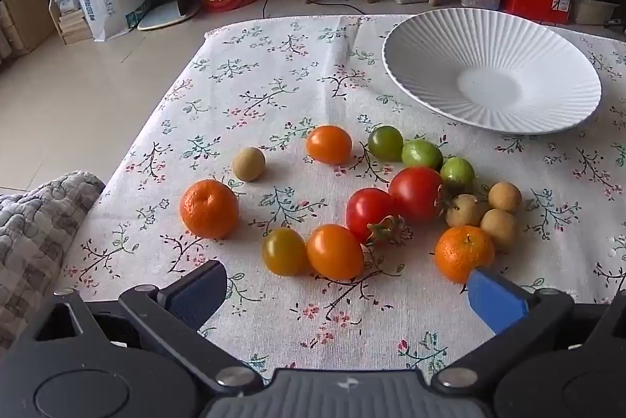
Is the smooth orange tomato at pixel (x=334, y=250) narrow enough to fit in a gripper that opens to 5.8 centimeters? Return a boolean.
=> True
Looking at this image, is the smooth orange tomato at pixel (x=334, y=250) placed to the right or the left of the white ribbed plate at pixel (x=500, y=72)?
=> Left
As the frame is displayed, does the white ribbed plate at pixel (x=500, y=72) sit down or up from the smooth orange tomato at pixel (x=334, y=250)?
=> Up
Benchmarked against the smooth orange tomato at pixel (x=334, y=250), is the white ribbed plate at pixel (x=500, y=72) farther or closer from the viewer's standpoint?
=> Farther
